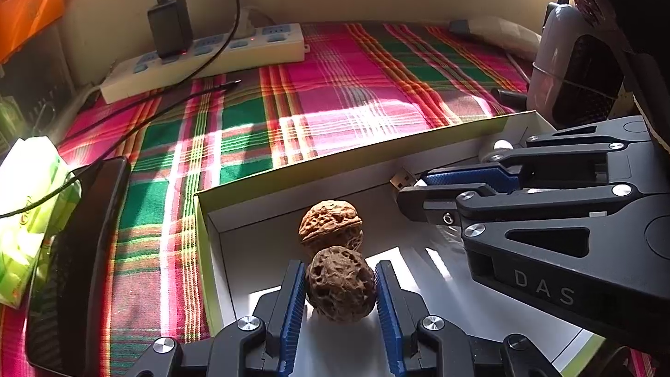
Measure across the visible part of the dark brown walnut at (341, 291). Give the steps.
Physical span ~ 3.1 cm
Opposite edges: (341, 246), (341, 322)
Apparent span = 322 - 246 = 76 px
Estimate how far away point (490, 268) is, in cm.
7.9
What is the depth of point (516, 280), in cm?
6.6
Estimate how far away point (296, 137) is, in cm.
20.3
